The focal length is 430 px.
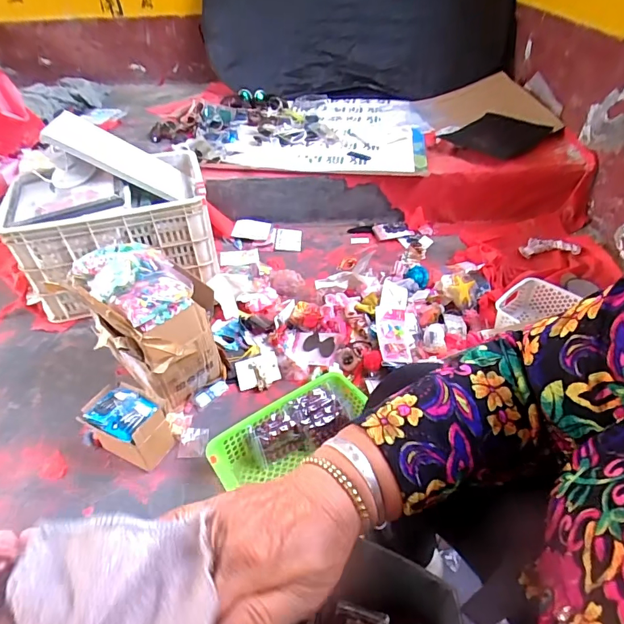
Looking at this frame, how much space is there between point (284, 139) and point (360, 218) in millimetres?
477

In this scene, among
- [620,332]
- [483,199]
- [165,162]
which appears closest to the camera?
[620,332]

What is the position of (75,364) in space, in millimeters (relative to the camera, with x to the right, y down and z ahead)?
(-617, 137, 1112)

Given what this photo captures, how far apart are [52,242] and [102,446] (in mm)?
540

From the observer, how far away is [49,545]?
222 millimetres

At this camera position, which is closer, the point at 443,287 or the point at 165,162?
the point at 443,287

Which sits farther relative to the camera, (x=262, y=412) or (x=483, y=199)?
(x=483, y=199)

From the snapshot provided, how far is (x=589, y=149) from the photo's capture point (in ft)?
4.923

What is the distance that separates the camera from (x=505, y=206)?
5.003 feet

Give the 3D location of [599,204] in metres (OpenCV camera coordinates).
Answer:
(0.977, -0.366, 1.448)

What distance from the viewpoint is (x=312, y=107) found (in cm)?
202.8

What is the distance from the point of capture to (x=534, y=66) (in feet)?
5.917

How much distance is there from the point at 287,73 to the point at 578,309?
2225 mm

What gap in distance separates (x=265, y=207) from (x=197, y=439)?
3.052 ft

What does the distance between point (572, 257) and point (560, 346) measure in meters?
1.294

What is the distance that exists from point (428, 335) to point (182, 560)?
0.870 meters

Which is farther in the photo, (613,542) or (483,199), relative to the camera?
(483,199)

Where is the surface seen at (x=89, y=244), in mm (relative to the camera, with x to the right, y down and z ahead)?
(-583, -178, 1118)

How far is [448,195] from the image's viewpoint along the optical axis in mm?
1473

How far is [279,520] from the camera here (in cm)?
23.9

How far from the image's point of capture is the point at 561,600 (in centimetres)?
24.2

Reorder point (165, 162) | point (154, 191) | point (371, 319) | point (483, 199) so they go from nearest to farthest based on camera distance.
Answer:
point (371, 319), point (154, 191), point (165, 162), point (483, 199)

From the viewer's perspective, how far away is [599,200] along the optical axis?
144.2 centimetres
